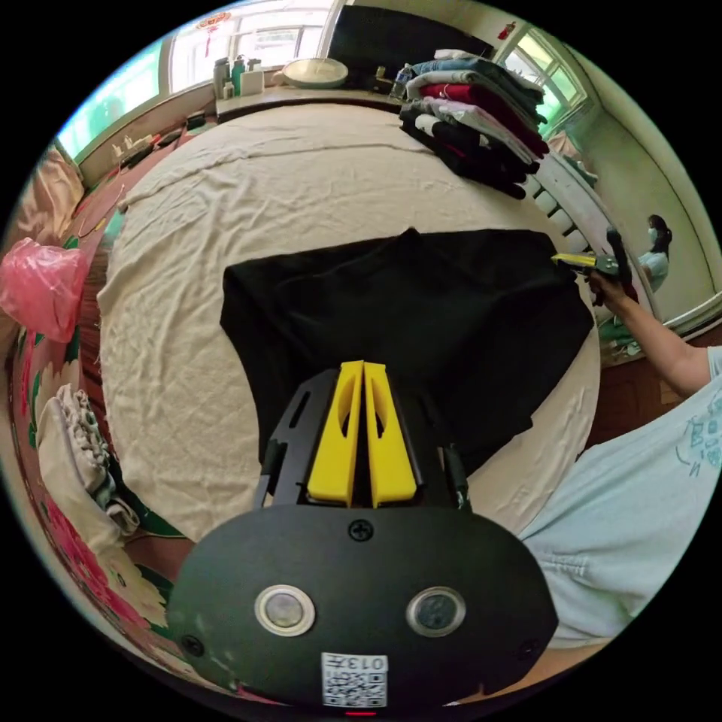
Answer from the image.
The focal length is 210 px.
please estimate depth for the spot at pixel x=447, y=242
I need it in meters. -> 0.245 meters.
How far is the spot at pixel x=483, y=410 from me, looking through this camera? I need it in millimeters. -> 194 millimeters.
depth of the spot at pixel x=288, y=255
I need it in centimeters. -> 18.1 centimeters.
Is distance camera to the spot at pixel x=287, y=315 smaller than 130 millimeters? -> No.
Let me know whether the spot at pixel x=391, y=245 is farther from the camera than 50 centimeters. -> No.
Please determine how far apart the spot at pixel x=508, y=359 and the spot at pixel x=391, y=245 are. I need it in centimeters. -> 19.4 centimeters.
